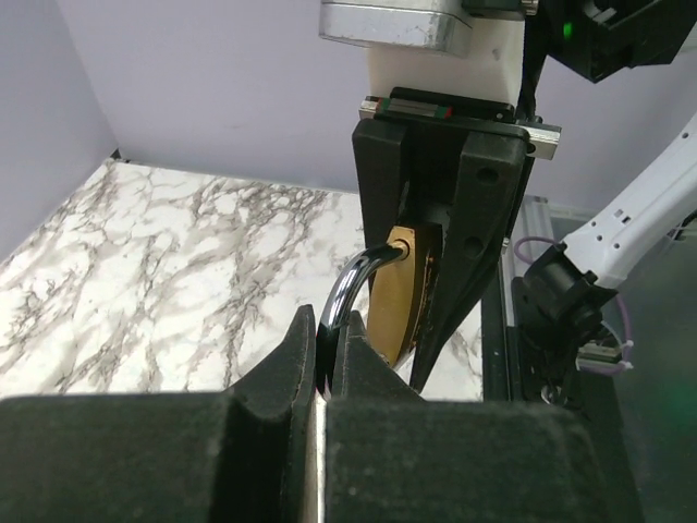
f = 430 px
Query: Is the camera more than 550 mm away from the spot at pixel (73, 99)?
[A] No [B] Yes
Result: B
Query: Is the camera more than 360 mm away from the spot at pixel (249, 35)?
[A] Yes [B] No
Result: A
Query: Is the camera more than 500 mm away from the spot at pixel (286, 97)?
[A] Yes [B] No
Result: A
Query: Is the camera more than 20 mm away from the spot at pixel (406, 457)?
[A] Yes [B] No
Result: A
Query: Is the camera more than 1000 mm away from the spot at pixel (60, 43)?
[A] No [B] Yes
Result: A
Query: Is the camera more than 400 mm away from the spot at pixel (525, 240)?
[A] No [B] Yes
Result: B
